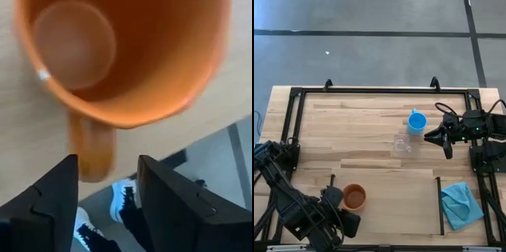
| farther from camera (the point at (58, 146) vs the point at (199, 113)) | point at (199, 113) |
| range to the point at (3, 65) (mm) | 169 |
| dist the point at (58, 146) to the point at (3, 65) (mm) | 75 |
| the point at (18, 87) / the point at (199, 113) distance (mm) | 167 |
| measured depth of the point at (27, 88) (mm) | 179 |
| the point at (41, 118) depth estimate (mm) | 187 |
